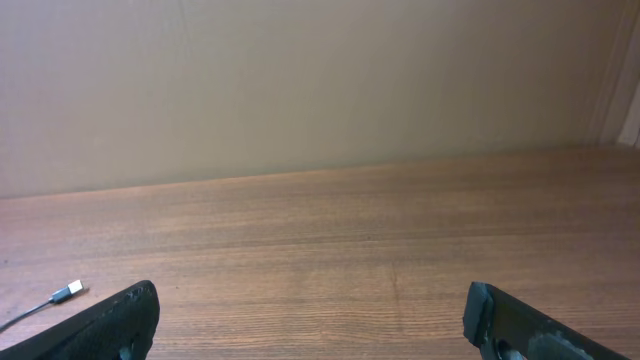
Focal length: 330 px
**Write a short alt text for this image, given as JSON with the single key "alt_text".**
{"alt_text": "A mostly bare wooden surface against a plain wall, with a cable end at the left and two dark gripper fingers at the bottom corners."}

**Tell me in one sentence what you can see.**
I see a brown wood-grain surface in front of a plain pale wall, with a cable ending in a metal-tipped plug lying at the left and my two dark gripper fingers in the lower corners.

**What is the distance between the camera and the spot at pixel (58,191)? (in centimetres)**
Its depth is about 68.1 centimeters.

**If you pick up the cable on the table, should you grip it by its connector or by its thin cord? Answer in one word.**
Connector

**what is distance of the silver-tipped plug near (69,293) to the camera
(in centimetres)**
That's 37.9 centimeters.

